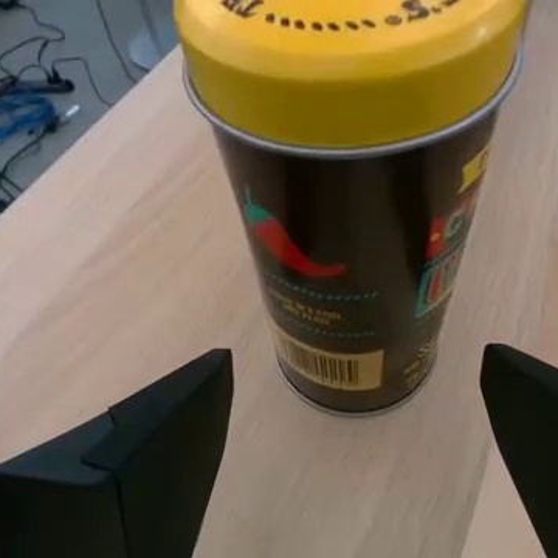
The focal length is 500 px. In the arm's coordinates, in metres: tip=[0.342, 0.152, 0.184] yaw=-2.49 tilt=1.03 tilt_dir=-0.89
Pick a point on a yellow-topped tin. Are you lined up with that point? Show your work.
Yellow-topped tin: pixel (354, 185)
Where the gripper would land, going straight down: (360, 446)
Error right in the image ≈ -0.002 m
Error up in the image ≈ 0.007 m
Image right, in the arm's axes = (cos(yaw), sin(yaw)) = (cos(-2.49), sin(-2.49)) = (-0.795, -0.606)
Image up, in the arm's axes = (-sin(yaw), cos(yaw)) = (0.606, -0.795)
Move = error right × image right + error up × image up = -0.002 × (-0.795, -0.606) + 0.007 × (0.606, -0.795) = (0.006, -0.004) m
Goal = tip + move = (0.342, 0.152) + (0.006, -0.004) = (0.348, 0.148) m
Distance to move = √(0.006² + (-0.004)²) = 0.007 m
Lined up (within 0.02 m)? 0.007 < 0.02, so yes
